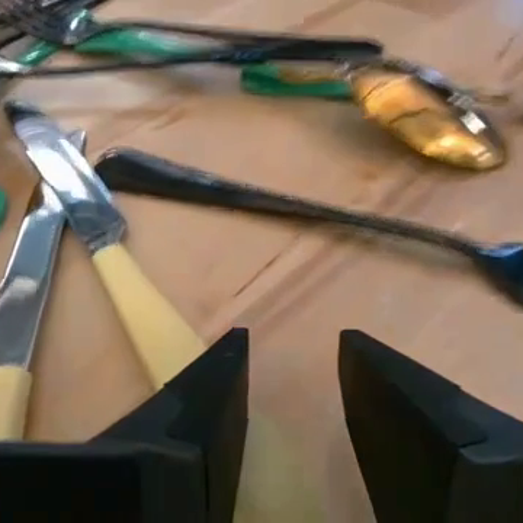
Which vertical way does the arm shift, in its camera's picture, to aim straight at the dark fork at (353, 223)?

Up.

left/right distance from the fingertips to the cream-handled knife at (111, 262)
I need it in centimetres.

Left by 5 cm.

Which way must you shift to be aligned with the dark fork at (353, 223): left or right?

Right.

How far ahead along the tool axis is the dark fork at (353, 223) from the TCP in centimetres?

5 cm.

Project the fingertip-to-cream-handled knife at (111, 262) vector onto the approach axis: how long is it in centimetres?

4 cm.

